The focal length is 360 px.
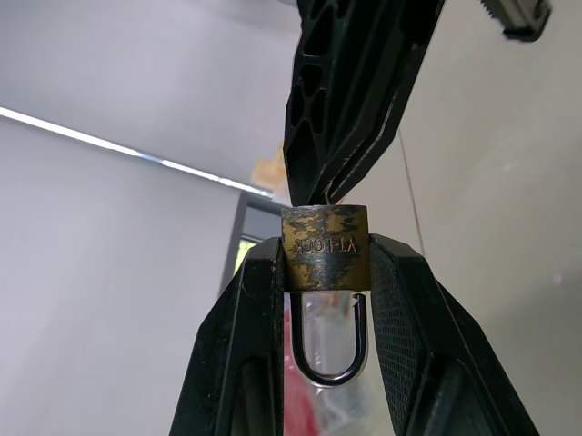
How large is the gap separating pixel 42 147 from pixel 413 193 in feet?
2.96

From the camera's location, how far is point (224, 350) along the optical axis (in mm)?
61

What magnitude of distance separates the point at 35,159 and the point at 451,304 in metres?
1.02

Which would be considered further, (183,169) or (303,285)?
(183,169)

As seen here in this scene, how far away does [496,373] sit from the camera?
5.6cm

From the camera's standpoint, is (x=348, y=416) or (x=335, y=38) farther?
(x=348, y=416)

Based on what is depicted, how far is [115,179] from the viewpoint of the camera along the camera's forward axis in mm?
881

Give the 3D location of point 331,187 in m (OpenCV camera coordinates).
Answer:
(0.011, -0.009, 0.102)

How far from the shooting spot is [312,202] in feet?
0.34

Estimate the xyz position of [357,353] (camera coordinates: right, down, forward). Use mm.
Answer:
(20, 41, 109)

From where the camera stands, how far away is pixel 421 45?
0.268 ft

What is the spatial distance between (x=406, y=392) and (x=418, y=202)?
0.28m

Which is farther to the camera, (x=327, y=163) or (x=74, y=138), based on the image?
(x=74, y=138)

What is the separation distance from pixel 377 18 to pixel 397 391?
79mm

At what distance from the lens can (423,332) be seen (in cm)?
6.1

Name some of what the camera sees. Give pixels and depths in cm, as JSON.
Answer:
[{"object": "brass padlock", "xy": [325, 246], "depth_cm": 9.4}]

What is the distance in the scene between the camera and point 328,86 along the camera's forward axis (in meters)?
0.09

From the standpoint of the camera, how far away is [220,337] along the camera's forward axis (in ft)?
0.21
